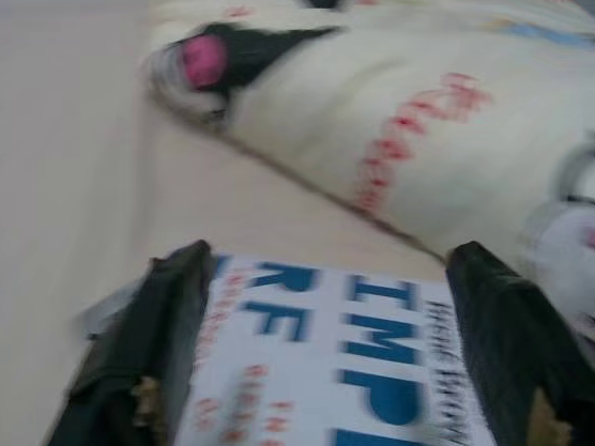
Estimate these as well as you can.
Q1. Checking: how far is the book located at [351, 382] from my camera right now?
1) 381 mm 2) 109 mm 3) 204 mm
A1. 3) 204 mm

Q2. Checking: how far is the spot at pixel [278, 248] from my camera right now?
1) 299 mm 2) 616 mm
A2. 1) 299 mm

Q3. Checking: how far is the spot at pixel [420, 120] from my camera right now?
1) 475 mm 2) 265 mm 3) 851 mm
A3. 2) 265 mm

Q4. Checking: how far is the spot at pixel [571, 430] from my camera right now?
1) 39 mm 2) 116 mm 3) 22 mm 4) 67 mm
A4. 4) 67 mm

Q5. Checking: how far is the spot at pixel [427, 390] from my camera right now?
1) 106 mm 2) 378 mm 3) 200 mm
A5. 3) 200 mm

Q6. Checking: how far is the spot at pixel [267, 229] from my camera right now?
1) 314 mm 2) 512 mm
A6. 1) 314 mm

